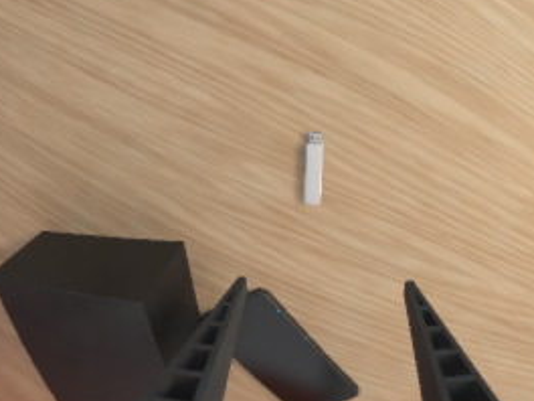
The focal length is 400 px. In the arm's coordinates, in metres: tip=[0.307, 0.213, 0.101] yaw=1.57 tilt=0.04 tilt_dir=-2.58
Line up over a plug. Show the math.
Plug: at (314, 169)
Where the gripper would land: (331, 189)
Error right in the picture ≈ -0.011 m
Error up in the picture ≈ 0.016 m
Picture right, in the arm's axes = (cos(yaw), sin(yaw)) = (cos(1.57), sin(1.57)) = (0.001, 1.000)
Picture up, in the arm's axes = (-sin(yaw), cos(yaw)) = (-1.000, 0.001)
Move = error right * picture right + error up * picture up = -0.011 * (0.001, 1.000) + 0.016 * (-1.000, 0.001) = (-0.016, -0.011) m
Goal = tip + move = (0.307, 0.213) + (-0.016, -0.011) = (0.291, 0.202) m
Distance to move = sqrt((-0.016)^2 + (-0.011)^2) = 0.019 m
Lined up to begin with (within 0.02 m)? 0.019 < 0.02, so yes
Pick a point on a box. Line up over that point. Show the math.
Box: at (100, 316)
Where the gripper would land: (331, 189)
Error right in the picture ≈ -0.149 m
Error up in the picture ≈ -0.066 m
Picture right, in the arm's axes = (cos(yaw), sin(yaw)) = (cos(1.57), sin(1.57)) = (0.001, 1.000)
Picture up, in the arm's axes = (-sin(yaw), cos(yaw)) = (-1.000, 0.001)
Move = error right * picture right + error up * picture up = -0.149 * (0.001, 1.000) + (-0.066) * (-1.000, 0.001) = (0.066, -0.149) m
Goal = tip + move = (0.307, 0.213) + (0.066, -0.149) = (0.373, 0.064) m
Distance to move = sqrt(0.066^2 + (-0.149)^2) = 0.163 m
Lined up to begin with (within 0.02 m)? 0.163 >= 0.02, so no
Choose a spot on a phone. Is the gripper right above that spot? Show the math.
Phone: at (288, 357)
Where the gripper would land: (331, 189)
Error right in the picture ≈ -0.034 m
Error up in the picture ≈ -0.154 m
Picture right, in the arm's axes = (cos(yaw), sin(yaw)) = (cos(1.57), sin(1.57)) = (0.001, 1.000)
Picture up, in the arm's axes = (-sin(yaw), cos(yaw)) = (-1.000, 0.001)
Move = error right * picture right + error up * picture up = -0.034 * (0.001, 1.000) + (-0.154) * (-1.000, 0.001) = (0.154, -0.034) m
Goal = tip + move = (0.307, 0.213) + (0.154, -0.034) = (0.461, 0.179) m
Distance to move = sqrt(0.154^2 + (-0.034)^2) = 0.158 m
Lined up (within 0.02 m)? 0.158 >= 0.02, so no
